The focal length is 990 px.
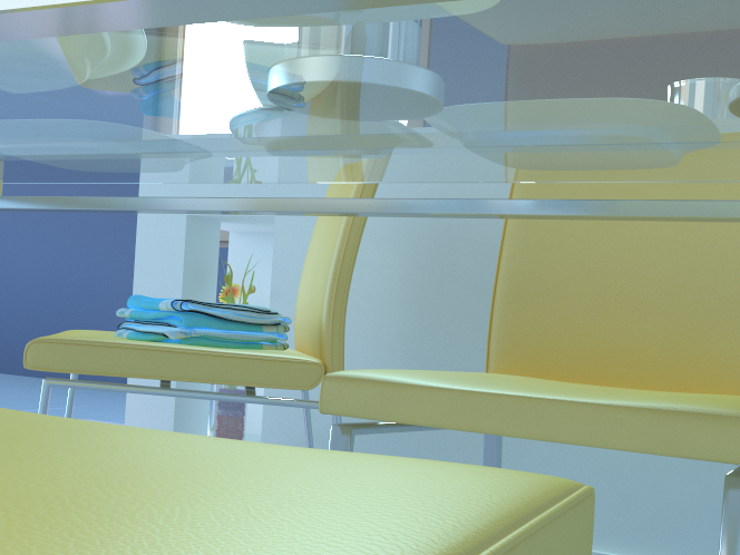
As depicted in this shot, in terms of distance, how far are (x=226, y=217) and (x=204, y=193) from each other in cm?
7

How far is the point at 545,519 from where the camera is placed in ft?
0.98

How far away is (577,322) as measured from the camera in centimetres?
122

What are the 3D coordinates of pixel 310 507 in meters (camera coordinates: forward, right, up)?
(0.27, -0.02, -0.06)

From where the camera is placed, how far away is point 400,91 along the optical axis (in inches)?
25.0

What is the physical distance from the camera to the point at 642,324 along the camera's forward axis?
3.88ft

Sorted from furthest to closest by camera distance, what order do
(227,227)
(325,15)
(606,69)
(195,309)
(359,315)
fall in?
1. (227,227)
2. (359,315)
3. (195,309)
4. (606,69)
5. (325,15)

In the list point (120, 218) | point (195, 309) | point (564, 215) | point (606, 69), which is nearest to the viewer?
point (606, 69)

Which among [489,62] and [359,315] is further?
[359,315]

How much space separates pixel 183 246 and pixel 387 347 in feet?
1.68

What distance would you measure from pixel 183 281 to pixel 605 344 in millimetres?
1103

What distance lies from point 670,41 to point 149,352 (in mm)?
911

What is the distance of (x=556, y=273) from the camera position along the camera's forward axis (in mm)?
1238

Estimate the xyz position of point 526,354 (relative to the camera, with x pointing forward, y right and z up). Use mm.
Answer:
(1238, 196, -97)

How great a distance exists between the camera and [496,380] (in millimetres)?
994

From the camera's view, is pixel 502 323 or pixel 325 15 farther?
pixel 502 323

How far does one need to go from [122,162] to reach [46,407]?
0.38m

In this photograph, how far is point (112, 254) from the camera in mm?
4941

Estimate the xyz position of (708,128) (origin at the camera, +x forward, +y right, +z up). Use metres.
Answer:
(0.69, 0.23, 0.10)

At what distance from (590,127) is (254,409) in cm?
178

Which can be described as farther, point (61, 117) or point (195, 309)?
point (195, 309)

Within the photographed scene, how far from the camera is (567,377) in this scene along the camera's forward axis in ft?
4.00

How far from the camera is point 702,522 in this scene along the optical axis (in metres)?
1.59
